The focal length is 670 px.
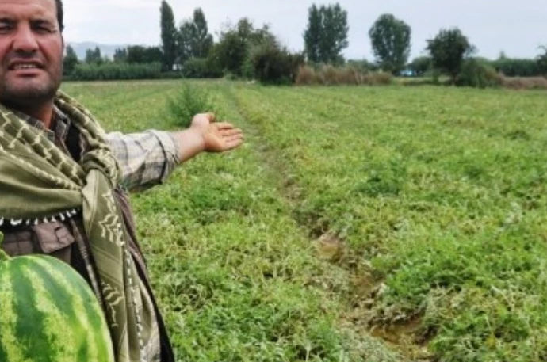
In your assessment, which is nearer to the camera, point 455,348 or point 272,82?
point 455,348

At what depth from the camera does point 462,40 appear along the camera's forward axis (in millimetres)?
54561

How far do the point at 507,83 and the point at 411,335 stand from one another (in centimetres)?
5163

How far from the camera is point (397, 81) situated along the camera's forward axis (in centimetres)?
6129

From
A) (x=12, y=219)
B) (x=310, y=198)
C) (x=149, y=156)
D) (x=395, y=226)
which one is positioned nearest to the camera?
(x=12, y=219)

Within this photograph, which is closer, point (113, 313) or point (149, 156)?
point (113, 313)

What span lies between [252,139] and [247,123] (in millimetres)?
4336

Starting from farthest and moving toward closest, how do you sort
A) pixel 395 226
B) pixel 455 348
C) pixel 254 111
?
pixel 254 111, pixel 395 226, pixel 455 348

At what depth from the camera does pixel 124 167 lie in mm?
2556

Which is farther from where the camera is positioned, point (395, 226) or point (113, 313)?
point (395, 226)

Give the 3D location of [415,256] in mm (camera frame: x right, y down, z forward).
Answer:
(1340, 716, 6364)

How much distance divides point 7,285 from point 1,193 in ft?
0.90

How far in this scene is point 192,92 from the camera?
2152 cm

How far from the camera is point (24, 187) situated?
166 cm

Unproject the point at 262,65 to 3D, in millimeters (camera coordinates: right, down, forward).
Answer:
(-925, -9716, 57348)

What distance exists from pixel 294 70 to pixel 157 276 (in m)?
52.3

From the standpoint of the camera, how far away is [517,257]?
6051 millimetres

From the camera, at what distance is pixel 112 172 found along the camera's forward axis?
6.74ft

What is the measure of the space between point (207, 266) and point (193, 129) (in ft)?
12.2

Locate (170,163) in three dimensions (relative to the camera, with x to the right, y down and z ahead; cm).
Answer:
(-42, -7, 269)

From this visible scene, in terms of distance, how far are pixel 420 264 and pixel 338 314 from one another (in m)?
0.95

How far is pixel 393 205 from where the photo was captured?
8.70 metres

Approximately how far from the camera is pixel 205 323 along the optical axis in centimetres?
512
